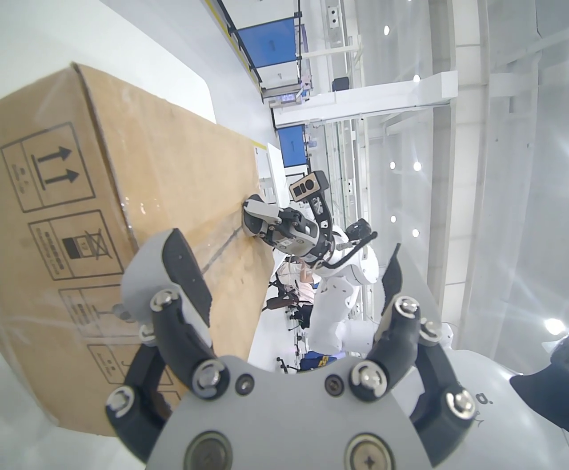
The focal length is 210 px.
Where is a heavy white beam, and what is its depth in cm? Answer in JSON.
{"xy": [386, 98], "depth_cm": 444.8}
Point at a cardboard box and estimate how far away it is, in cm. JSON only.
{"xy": [103, 165], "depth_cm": 8.7}
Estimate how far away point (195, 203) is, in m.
0.164
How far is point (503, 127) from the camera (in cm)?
331.7
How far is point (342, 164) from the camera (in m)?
6.214
